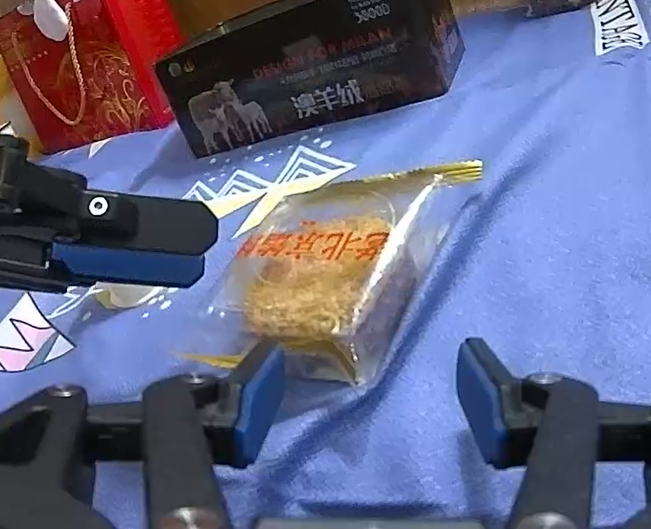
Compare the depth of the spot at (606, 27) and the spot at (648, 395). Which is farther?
the spot at (606, 27)

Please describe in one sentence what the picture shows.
A clear packet of golden-brown food lies on a blue patterned cloth among black and blue gripper fingers, with a dark box and a red gift bag behind it.

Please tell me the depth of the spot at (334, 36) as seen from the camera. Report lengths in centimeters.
35.3 cm

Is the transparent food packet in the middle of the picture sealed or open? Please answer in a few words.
It appears sealed.

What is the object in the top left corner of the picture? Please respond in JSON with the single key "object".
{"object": "red gift bag with a cord handle"}

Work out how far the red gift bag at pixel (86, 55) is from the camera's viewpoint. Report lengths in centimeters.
58.0 cm

